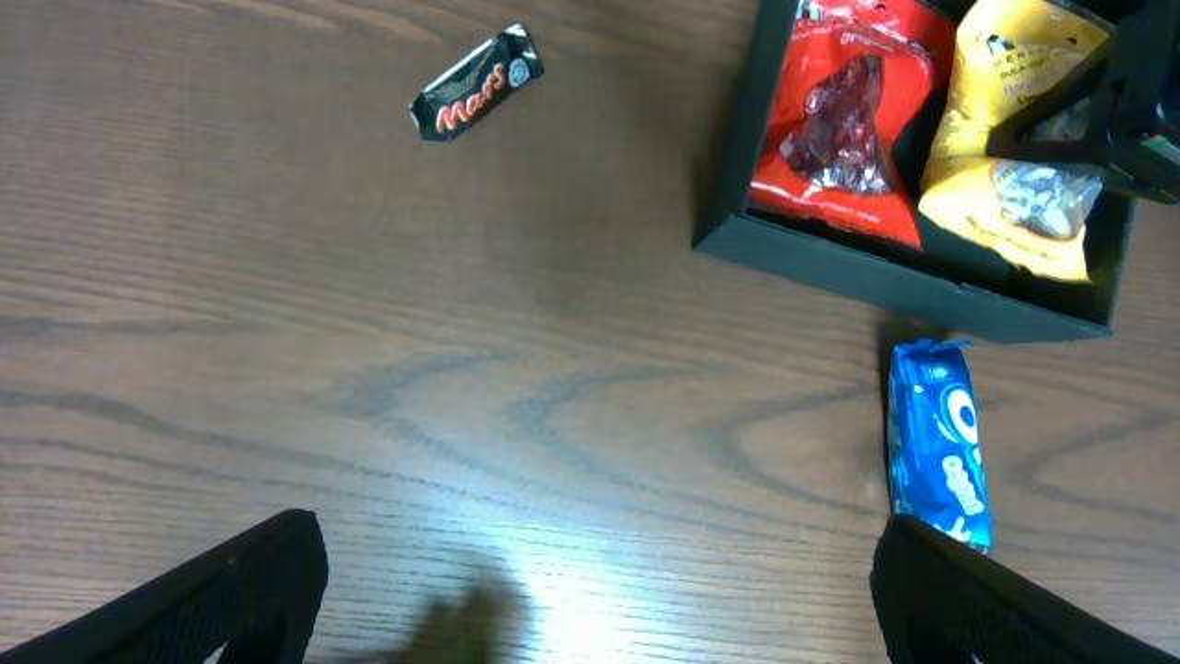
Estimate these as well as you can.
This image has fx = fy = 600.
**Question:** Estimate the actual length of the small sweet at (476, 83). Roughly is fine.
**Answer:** Around 8 centimeters.

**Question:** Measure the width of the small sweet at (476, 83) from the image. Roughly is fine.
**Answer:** Around 3 centimeters.

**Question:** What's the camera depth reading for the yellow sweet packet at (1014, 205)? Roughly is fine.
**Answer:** Around 30 centimeters.

